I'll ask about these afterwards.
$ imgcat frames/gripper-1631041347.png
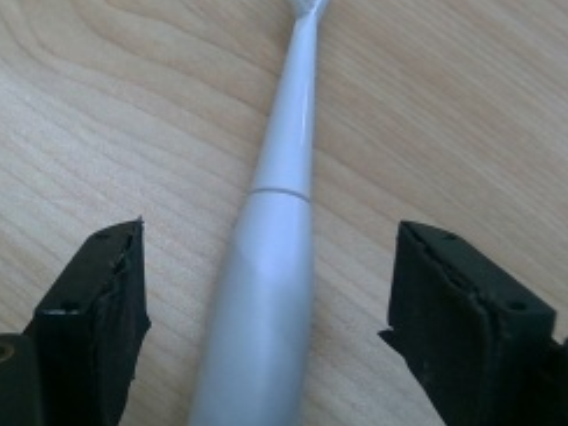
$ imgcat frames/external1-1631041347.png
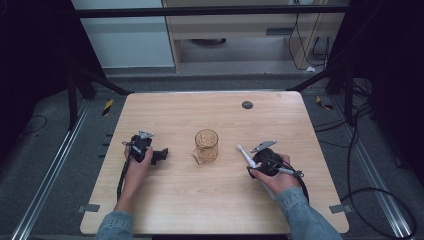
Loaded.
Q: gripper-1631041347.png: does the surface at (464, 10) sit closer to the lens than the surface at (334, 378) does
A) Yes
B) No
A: B)
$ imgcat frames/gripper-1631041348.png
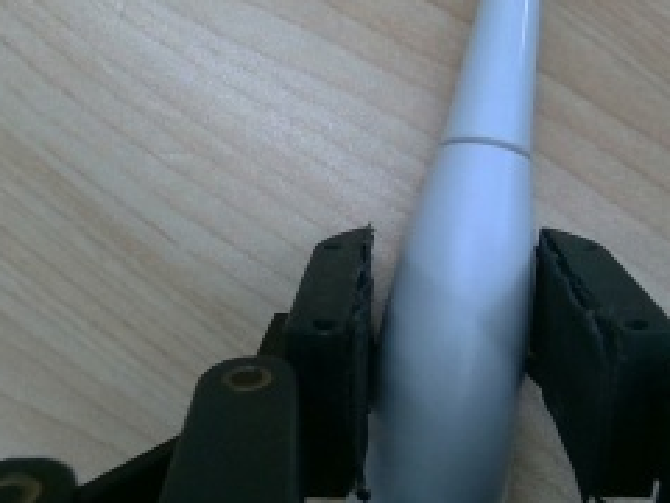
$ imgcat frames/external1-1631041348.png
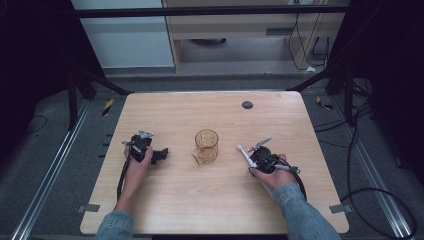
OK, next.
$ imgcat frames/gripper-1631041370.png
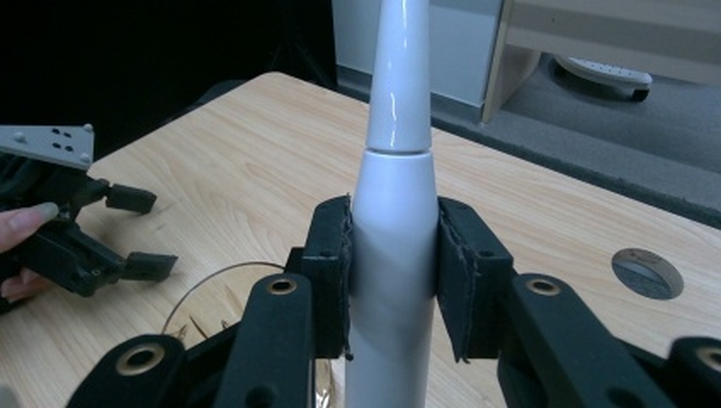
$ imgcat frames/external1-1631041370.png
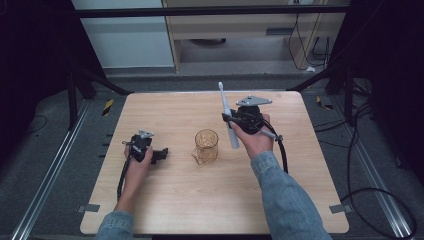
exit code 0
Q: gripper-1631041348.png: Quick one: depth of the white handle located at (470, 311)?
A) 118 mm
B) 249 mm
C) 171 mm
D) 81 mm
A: D)
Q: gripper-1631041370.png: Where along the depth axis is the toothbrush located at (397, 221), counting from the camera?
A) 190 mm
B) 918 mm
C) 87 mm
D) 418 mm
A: C)
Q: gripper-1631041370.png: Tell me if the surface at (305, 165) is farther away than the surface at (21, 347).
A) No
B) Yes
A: B)
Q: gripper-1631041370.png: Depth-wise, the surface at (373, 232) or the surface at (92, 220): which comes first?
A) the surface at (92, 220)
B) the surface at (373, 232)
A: B)
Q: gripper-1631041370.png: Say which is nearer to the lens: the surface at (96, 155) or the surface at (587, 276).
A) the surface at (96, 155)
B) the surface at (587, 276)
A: B)
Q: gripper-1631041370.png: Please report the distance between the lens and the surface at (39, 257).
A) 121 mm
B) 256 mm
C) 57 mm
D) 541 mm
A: B)
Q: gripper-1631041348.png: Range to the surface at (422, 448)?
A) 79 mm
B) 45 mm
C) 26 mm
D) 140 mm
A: A)
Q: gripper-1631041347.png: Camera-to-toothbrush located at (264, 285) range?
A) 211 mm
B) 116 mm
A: B)
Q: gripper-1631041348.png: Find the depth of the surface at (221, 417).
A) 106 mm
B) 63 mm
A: B)
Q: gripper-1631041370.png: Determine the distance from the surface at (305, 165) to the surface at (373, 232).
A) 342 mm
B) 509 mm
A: A)
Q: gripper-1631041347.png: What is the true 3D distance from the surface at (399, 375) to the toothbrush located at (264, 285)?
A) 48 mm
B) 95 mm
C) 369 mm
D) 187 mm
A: A)
